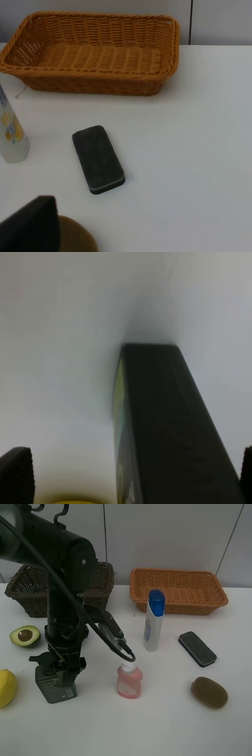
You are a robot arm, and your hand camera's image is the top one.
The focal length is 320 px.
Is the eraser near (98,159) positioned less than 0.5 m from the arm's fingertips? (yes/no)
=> yes
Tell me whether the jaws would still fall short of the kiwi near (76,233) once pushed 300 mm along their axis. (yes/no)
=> no
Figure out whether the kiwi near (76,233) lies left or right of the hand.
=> Left, no doubt.
